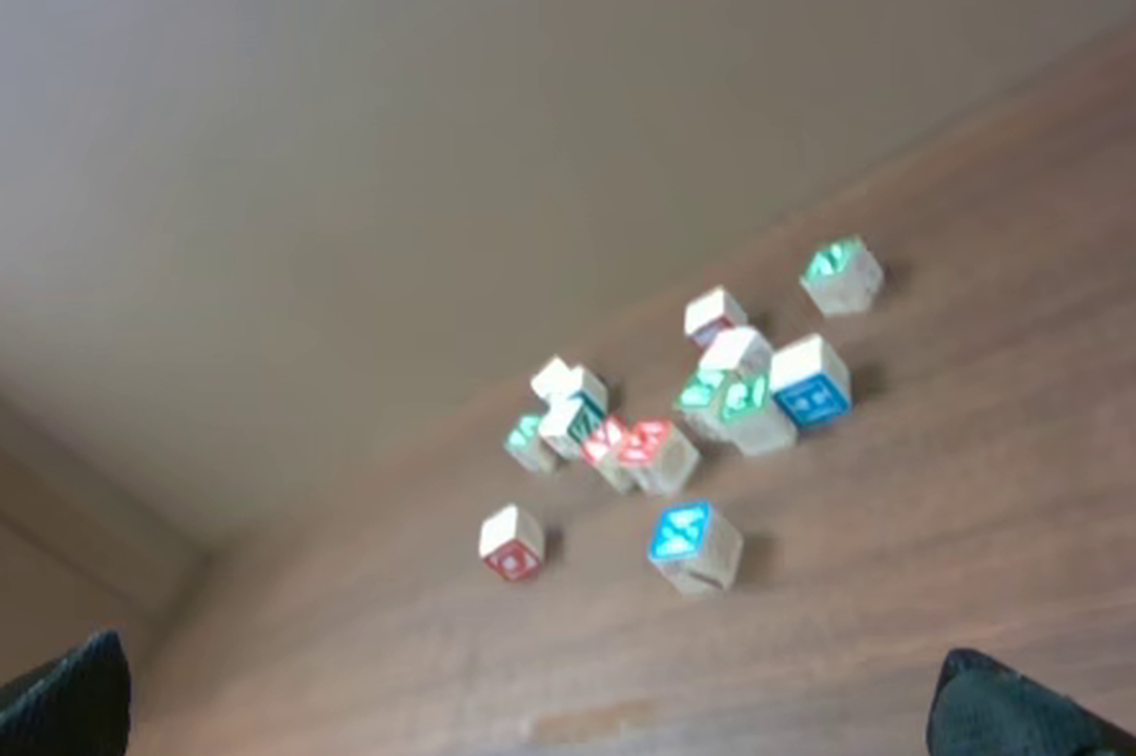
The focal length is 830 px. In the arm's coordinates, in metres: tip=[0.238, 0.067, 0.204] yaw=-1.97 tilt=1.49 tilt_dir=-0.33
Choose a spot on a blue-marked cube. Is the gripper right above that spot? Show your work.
Blue-marked cube: at (809, 370)
Spot straight below the gripper: below the picture
Error right in the picture ≈ 0.020 m
Error up in the picture ≈ 0.302 m
Picture right, in the arm's axes = (cos(yaw), sin(yaw)) = (cos(-1.97), sin(-1.97)) = (-0.389, -0.921)
Picture up, in the arm's axes = (-sin(yaw), cos(yaw)) = (0.921, -0.389)
Move = error right × picture right + error up × picture up = 0.020 × (-0.389, -0.921) + 0.302 × (0.921, -0.389) = (0.270, -0.136) m
New position = tip + move = (0.238, 0.067) + (0.270, -0.136) = (0.508, -0.069) m
Distance to move = √(0.270² + (-0.136)²) = 0.302 m
Lined up (within 0.02 m)? 0.302 ≥ 0.02, so no
